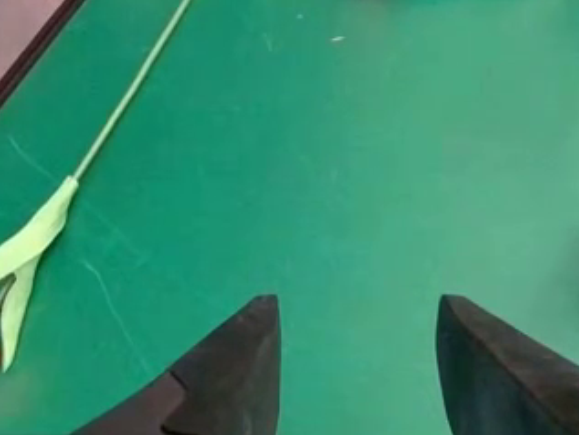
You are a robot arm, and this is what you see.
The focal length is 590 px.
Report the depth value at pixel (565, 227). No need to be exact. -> around 285 millimeters
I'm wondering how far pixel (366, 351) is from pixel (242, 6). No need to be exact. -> around 257 millimeters
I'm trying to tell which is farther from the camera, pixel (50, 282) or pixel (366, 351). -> pixel (50, 282)
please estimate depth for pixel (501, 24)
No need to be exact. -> around 355 millimeters
